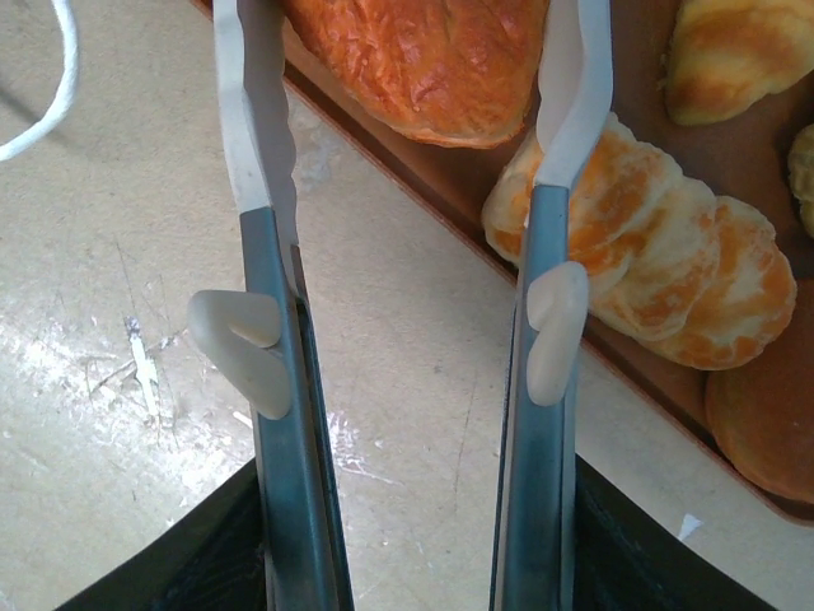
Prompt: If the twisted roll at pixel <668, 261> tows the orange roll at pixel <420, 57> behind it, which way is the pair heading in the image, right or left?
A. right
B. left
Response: A. right

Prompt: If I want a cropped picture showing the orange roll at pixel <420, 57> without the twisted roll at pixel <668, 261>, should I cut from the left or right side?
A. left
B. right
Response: B. right

